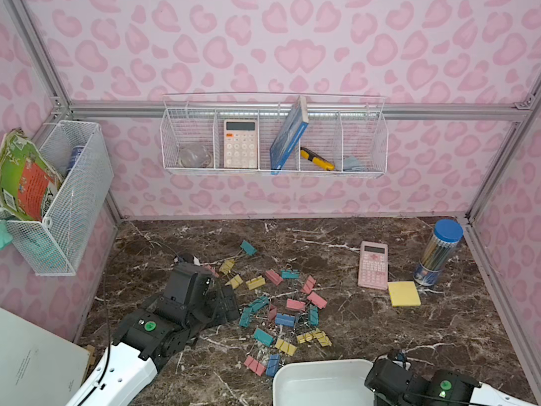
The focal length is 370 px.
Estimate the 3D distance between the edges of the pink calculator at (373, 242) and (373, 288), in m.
0.163
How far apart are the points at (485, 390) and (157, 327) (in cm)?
48.1
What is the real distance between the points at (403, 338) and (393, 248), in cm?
29.8
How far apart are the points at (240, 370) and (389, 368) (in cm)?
40.6
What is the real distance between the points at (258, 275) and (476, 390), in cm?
65.1
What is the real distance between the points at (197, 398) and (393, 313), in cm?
54.5
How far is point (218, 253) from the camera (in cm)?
114.3
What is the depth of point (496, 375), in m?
0.892
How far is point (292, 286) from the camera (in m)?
1.060
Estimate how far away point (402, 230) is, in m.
1.195
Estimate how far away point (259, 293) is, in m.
1.048
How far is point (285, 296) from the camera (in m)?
1.036
